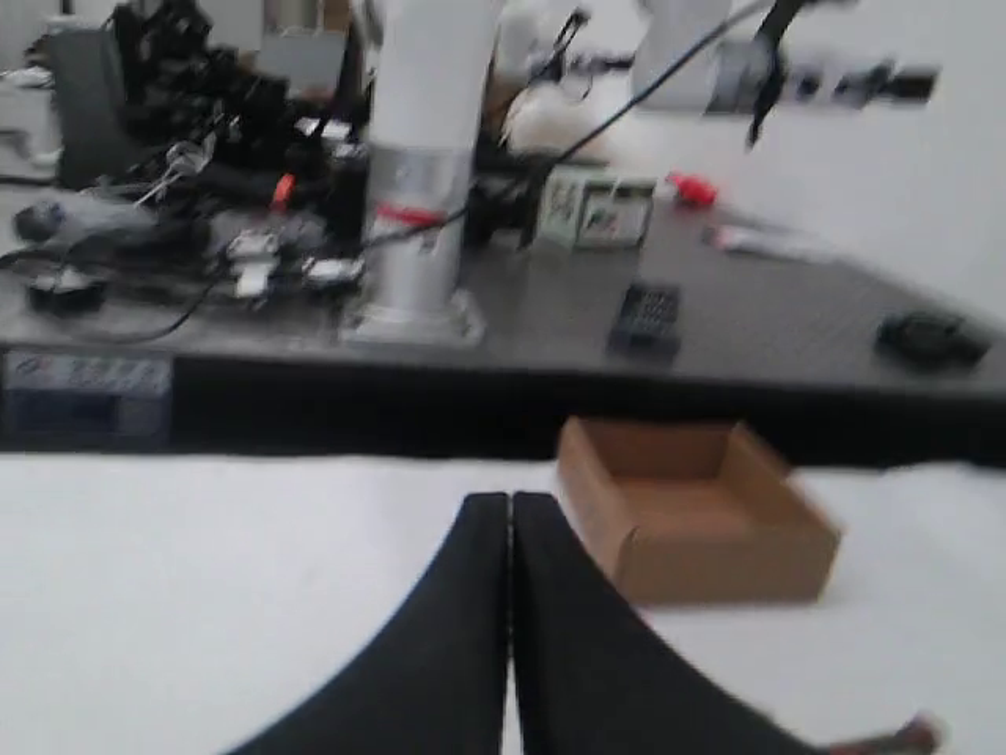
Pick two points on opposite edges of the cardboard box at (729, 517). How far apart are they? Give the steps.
Actual span ~ 16.9 cm
Edge pixels: (574, 510), (828, 522)
Span in pixels = sqrt((828 - 574)**2 + (522 - 510)**2) = 254 px
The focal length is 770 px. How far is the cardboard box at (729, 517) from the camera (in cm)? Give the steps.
Depth = focal length * actual span / span in pixels = 770 * 16.9 / 254 = 51.2 cm
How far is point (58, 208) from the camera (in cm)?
85.8
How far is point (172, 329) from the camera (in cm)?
63.7
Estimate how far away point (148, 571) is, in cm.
43.8
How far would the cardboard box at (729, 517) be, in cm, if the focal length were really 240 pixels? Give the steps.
Depth = focal length * actual span / span in pixels = 240 * 16.9 / 254 = 16.0 cm
